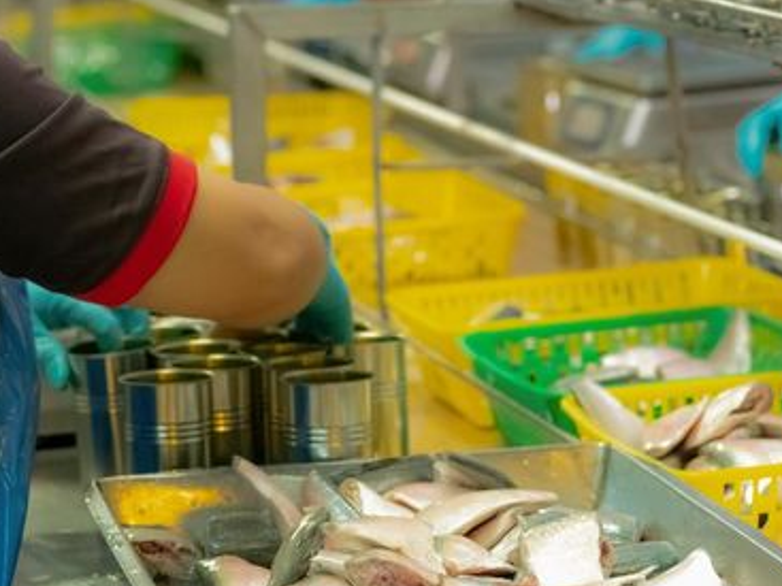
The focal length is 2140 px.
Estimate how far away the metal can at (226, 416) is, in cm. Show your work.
Opposite edges: (215, 353), (215, 465)
Real size ≈ 12.4 cm
Apparent size = 465 − 353 = 112 px
Distance = focal length × real size ÷ apparent size = 2140 × 12.4 ÷ 112 = 236.9 cm
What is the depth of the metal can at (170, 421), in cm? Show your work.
Opposite edges: (163, 368), (163, 472)
Real size ≈ 11.2 cm
Apparent size = 472 − 368 = 104 px
Distance = focal length × real size ÷ apparent size = 2140 × 11.2 ÷ 104 = 230.5 cm
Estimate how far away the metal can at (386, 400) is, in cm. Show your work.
Opposite edges: (376, 330), (385, 457)
Real size ≈ 14.5 cm
Apparent size = √((385 − 376)² + (457 − 330)²) = 127 px
Distance = focal length × real size ÷ apparent size = 2140 × 14.5 ÷ 127 = 244.3 cm
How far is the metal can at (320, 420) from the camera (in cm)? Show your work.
Opposite edges: (279, 414), (373, 414)
Real size ≈ 10.0 cm
Apparent size = 373 − 279 = 94 px
Distance = focal length × real size ÷ apparent size = 2140 × 10.0 ÷ 94 = 227.7 cm
